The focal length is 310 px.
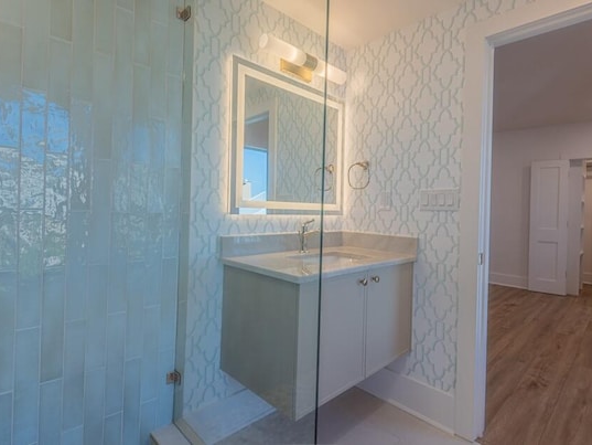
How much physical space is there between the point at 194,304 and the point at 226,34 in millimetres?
1451

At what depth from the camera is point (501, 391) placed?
6.70ft

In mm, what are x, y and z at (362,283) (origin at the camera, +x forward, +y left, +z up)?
(1629, -349, -318)

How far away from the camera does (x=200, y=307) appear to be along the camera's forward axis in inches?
66.1

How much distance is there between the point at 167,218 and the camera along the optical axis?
5.33 ft

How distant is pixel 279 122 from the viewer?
2.00 metres

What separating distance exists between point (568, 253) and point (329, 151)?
433 cm

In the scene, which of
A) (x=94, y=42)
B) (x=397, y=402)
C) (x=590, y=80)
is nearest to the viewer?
(x=94, y=42)

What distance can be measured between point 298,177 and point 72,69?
1235 millimetres

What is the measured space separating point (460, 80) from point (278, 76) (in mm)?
1056

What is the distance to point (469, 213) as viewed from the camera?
162cm

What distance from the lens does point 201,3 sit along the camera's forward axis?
1632mm

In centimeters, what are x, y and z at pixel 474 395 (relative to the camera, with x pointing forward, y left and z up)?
(159, -93, -90)

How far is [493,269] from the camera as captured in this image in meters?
5.07

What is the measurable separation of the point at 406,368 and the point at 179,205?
64.4 inches

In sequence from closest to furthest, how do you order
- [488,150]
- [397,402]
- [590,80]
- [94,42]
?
[94,42]
[488,150]
[397,402]
[590,80]

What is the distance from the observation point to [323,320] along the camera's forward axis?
1486 millimetres

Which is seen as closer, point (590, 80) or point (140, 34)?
point (140, 34)

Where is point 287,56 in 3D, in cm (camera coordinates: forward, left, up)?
(194, 5, 102)

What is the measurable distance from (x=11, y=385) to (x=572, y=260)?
5947mm

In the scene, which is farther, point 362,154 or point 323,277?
point 362,154

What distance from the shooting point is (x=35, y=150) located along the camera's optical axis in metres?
1.27
